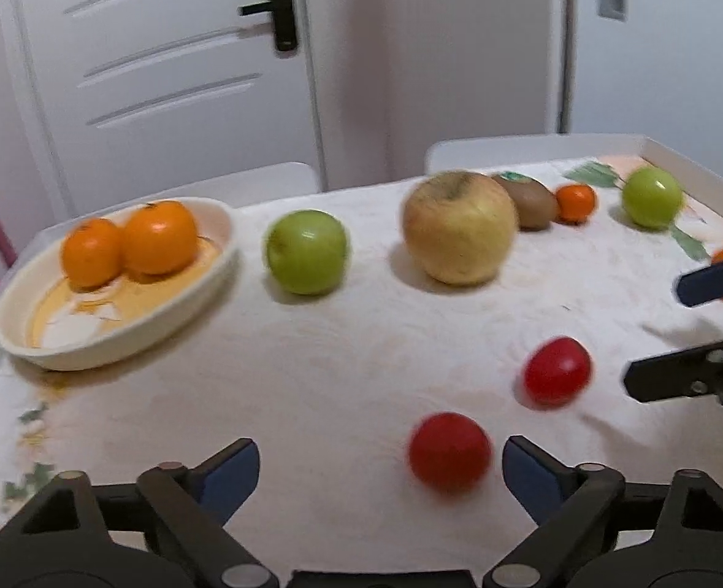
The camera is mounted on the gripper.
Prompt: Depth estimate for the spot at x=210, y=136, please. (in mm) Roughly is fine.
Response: 1165 mm.

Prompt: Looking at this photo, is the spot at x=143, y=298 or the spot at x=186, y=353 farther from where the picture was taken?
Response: The spot at x=143, y=298.

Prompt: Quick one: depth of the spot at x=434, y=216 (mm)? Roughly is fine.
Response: 258 mm.

